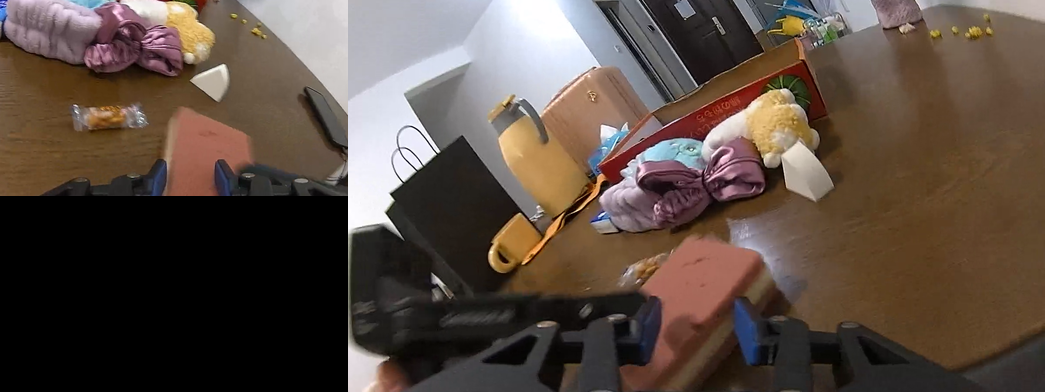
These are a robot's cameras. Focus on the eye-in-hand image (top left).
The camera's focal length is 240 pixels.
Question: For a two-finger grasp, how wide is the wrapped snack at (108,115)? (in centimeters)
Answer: 1.8 centimetres.

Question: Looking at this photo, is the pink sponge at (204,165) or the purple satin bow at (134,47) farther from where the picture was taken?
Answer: The purple satin bow.

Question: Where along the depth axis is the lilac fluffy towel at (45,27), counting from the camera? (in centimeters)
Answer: 18.3 centimetres.

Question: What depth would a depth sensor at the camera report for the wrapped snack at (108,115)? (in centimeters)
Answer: 18.4 centimetres.

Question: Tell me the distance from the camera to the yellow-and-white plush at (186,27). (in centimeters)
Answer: 30.3 centimetres.

